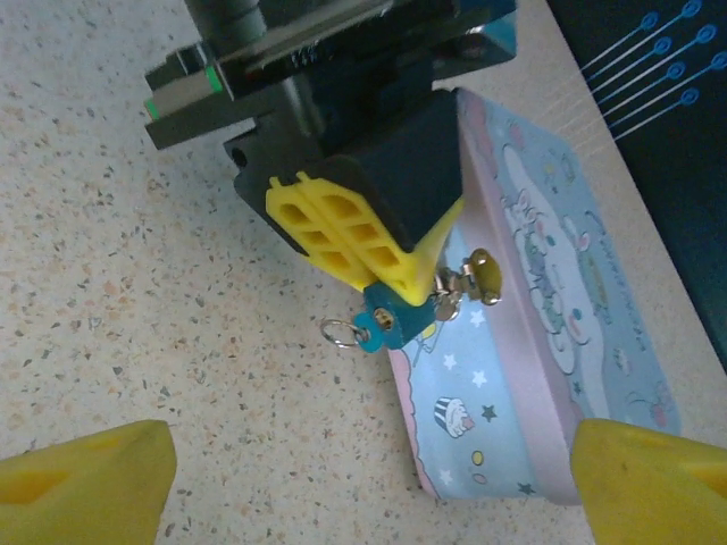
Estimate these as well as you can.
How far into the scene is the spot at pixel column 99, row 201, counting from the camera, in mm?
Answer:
172 mm
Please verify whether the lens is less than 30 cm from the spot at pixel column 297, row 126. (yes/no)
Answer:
yes
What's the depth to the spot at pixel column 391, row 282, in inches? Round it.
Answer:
6 in
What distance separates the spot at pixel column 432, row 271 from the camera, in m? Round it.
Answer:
0.15 m
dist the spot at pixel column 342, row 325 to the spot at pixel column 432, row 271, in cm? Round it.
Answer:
8 cm
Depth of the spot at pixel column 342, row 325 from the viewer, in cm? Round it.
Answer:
22 cm
